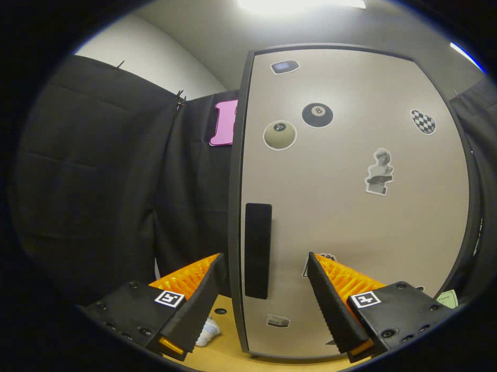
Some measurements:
Does the cream ball fit in 2 centimeters of space side to side? Nope
How far apart are the cream ball at (279, 135) and the small dark tag at (285, 67) in real space, point to point? 16.6 centimeters
Which is nearer to us in this shot, the closed cabinet door or the small dark tag? The closed cabinet door
